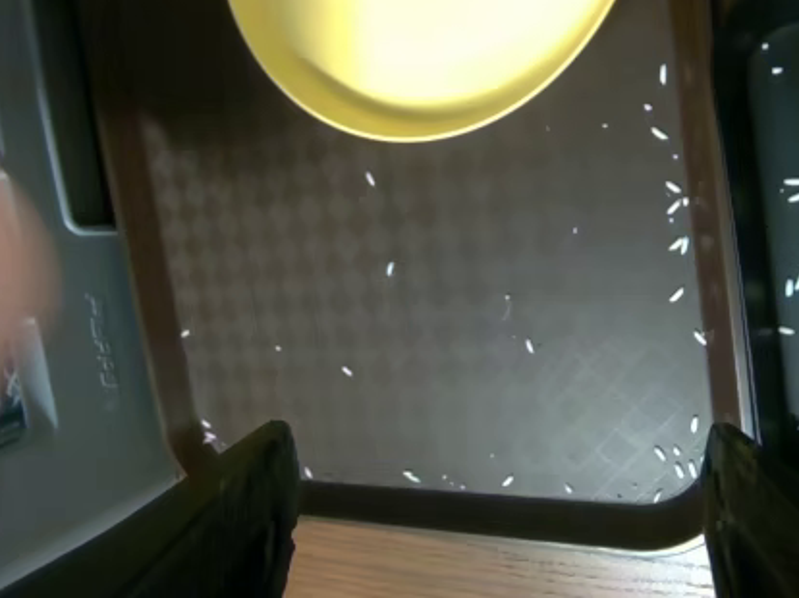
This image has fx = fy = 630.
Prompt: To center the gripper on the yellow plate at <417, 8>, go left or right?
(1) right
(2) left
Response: 2

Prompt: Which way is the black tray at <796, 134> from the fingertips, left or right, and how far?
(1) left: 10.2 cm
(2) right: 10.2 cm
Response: 2

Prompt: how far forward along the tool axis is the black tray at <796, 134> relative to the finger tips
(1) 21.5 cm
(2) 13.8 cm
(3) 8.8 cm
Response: 2

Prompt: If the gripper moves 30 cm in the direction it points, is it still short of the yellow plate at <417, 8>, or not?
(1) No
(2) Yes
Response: 1

